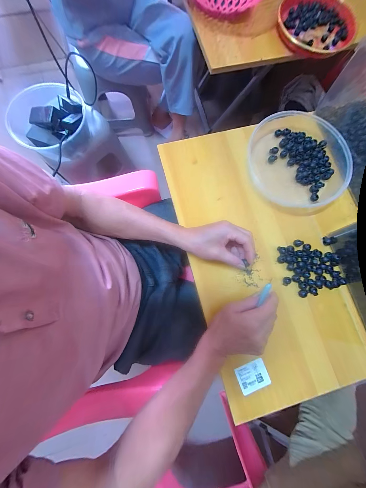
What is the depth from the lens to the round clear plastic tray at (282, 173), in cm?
41.3
